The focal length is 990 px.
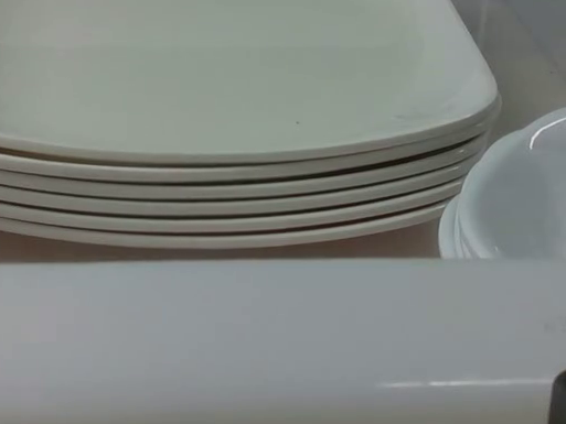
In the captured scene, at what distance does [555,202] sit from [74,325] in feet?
0.64

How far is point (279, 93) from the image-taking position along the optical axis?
1.370 feet

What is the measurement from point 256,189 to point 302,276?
0.20 meters

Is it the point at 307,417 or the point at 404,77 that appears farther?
the point at 404,77

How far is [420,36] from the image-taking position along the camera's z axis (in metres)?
0.44

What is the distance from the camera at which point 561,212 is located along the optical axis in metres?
0.30

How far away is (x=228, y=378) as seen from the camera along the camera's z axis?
0.13m

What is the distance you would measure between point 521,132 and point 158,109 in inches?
6.17

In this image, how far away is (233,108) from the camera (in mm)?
405

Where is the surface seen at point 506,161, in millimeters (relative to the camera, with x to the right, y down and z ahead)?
(65, -15, 292)

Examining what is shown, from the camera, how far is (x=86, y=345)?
0.14m

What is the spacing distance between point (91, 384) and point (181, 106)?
0.922 feet

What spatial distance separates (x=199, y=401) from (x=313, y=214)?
0.729ft

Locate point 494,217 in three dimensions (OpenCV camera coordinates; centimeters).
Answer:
(5.9, 0.1, 28.0)

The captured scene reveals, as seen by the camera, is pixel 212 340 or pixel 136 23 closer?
pixel 212 340

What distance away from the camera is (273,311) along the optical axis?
140 mm

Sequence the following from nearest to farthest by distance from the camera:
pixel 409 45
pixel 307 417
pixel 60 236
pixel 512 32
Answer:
pixel 307 417 → pixel 60 236 → pixel 409 45 → pixel 512 32

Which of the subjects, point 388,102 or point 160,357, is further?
point 388,102

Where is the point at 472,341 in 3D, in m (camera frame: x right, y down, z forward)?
(0.026, 0.018, 0.137)

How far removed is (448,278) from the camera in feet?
0.48

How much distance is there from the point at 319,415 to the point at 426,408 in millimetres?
14

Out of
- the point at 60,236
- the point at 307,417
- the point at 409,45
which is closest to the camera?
the point at 307,417

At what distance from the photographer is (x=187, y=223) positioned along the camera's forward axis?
345 millimetres
